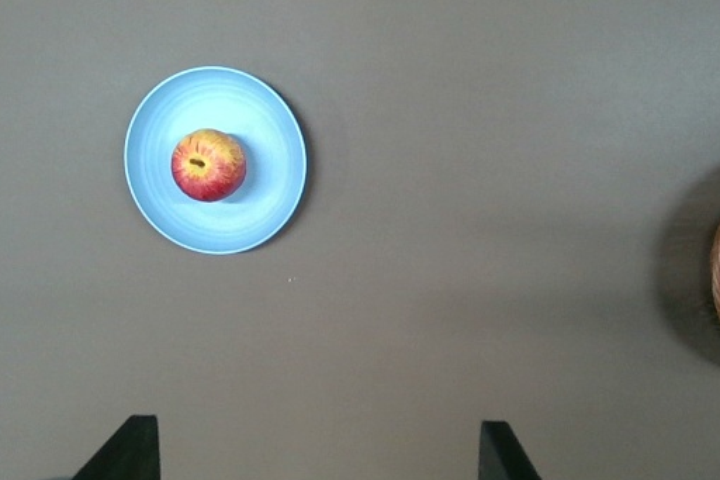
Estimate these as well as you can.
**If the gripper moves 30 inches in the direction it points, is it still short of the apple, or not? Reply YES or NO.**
NO

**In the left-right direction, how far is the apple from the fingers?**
5.4 inches to the left

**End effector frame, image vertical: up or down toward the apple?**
Up

